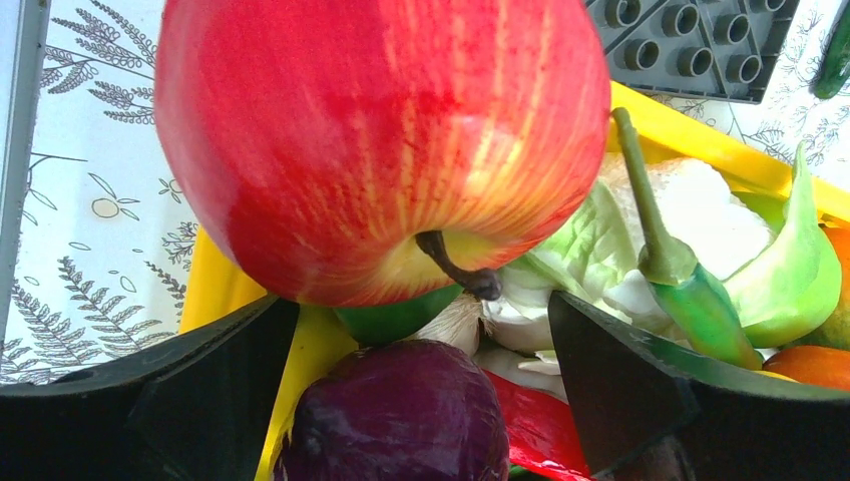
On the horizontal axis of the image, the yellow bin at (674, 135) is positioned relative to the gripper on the right.
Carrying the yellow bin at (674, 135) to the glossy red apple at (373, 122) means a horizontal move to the left in the frame.
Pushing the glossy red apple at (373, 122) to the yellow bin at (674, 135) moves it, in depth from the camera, farther
